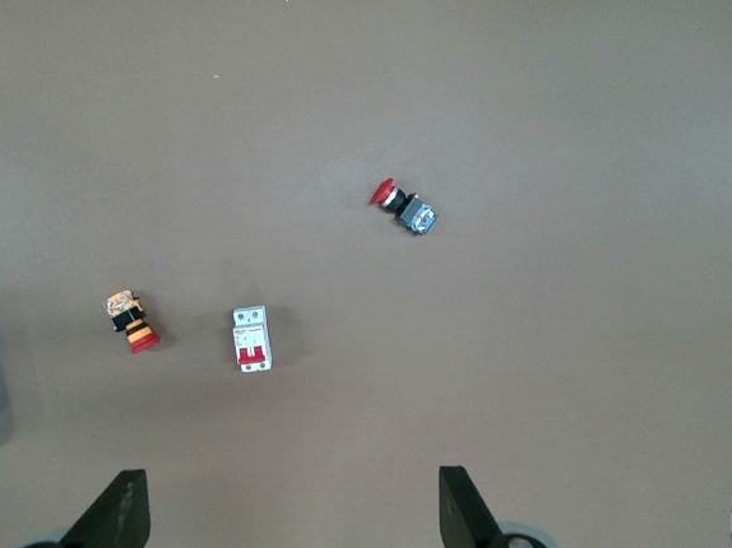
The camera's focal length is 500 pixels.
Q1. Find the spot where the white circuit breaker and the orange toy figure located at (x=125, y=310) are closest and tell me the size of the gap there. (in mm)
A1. approximately 99 millimeters

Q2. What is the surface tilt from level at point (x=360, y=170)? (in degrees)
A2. approximately 0 degrees

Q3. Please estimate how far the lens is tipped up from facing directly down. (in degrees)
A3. approximately 9 degrees

